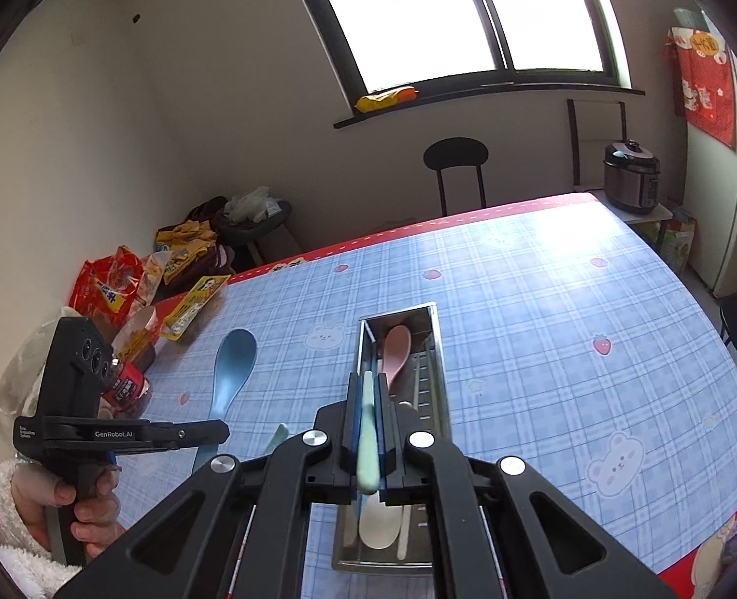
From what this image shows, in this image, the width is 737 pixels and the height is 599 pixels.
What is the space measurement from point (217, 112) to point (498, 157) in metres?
1.263

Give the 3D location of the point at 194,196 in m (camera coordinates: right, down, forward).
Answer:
(-0.854, -0.513, 1.225)

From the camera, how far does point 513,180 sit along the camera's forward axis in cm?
115.4

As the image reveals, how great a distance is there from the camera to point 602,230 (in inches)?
15.34

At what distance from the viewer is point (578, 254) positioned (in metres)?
0.374

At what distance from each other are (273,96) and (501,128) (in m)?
0.967

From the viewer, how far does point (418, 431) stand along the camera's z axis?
88 millimetres

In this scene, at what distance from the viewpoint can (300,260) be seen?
0.643m

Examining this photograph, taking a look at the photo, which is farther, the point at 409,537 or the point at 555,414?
the point at 555,414

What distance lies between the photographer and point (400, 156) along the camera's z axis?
44.94 inches

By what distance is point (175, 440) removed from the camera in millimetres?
158

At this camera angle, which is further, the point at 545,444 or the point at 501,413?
the point at 501,413

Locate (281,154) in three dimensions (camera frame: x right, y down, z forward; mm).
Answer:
(-380, -638, 1156)

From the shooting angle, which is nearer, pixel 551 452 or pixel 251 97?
pixel 551 452

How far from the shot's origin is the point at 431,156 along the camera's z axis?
1000mm

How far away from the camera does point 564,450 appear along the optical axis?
20.1 cm

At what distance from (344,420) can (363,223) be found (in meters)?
1.315

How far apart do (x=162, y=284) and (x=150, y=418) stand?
0.611m

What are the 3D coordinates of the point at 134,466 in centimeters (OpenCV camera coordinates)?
(-39.8, 28.3, 32.5)

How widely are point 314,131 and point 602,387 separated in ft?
4.151

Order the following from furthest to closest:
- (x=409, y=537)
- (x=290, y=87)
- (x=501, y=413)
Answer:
(x=290, y=87)
(x=501, y=413)
(x=409, y=537)

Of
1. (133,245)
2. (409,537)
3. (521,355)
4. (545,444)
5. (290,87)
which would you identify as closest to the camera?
(409,537)

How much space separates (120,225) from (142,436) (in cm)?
109.8
